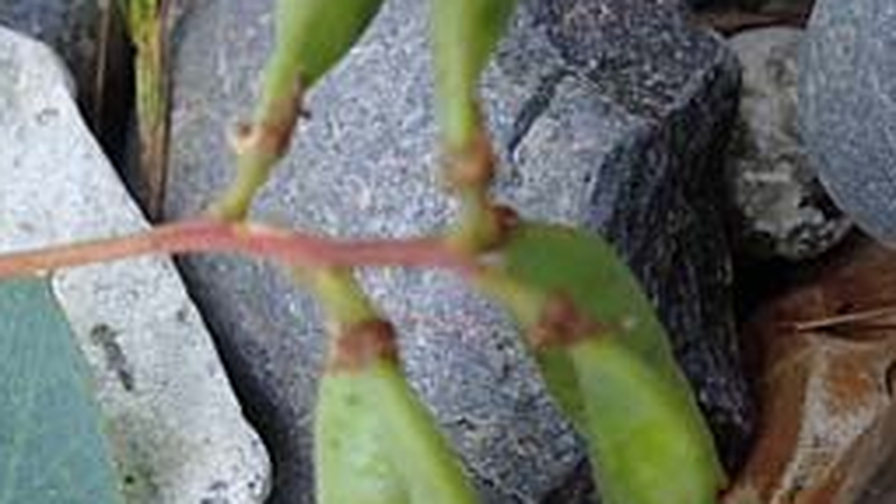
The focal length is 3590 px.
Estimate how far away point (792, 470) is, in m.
0.29
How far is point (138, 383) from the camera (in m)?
0.28
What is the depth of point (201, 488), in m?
0.28
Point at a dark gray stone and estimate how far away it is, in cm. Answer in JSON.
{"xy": [561, 155], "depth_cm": 26.8}
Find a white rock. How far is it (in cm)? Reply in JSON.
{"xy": [775, 155], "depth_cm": 29.3}
